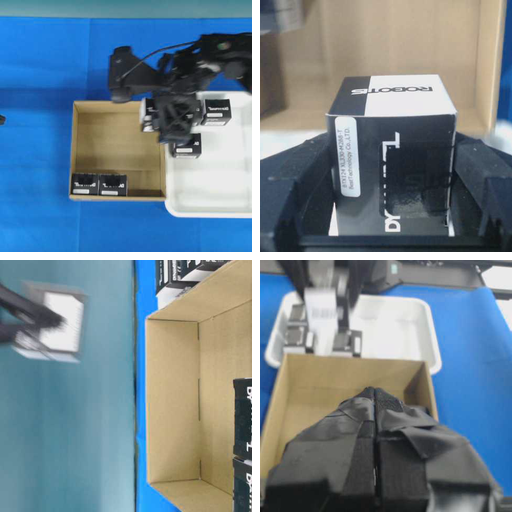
### What is the Euclidean distance between the spot at pixel (511, 21) and the white label strip at (348, 157) in m? A rough figure will do. Use a full sentence.
The straight-line distance between the spot at pixel (511, 21) and the white label strip at (348, 157) is 0.24 meters.

### Which one is farther, camera-wise: the white label strip at (348, 157) or the spot at pixel (511, 21)? Use a full sentence.
Given the white label strip at (348, 157) and the spot at pixel (511, 21), the farther one from the lens is the spot at pixel (511, 21).

### Check which of the spot at pixel (370, 192) and the spot at pixel (378, 43) is farther from the camera. Use a full sentence.
Ranking the spot at pixel (370, 192) and the spot at pixel (378, 43) by depth, the farther comes out as the spot at pixel (378, 43).

### Determine the distance from the spot at pixel (378, 43) to the spot at pixel (354, 187). Give it in m. A rough figure will do. Use a full sentence.
The vector from the spot at pixel (378, 43) to the spot at pixel (354, 187) has a length of 0.21 meters.

### From where this photo was taken, how far away is the spot at pixel (320, 212) in m? A rough figure will do. Use a full sentence.
The spot at pixel (320, 212) lies at roughly 0.13 meters from the camera.

### what is distance of the spot at pixel (439, 162) to the camera
Give it in m. A rough figure will do. Use a full sentence.
Along the camera's viewing axis, the spot at pixel (439, 162) is 0.13 meters out.

### how far between the spot at pixel (370, 192) and the spot at pixel (439, 162)
Give it in m. A rough figure will do. Use a full sentence.
The spot at pixel (370, 192) and the spot at pixel (439, 162) sit about 0.03 meters from each other.

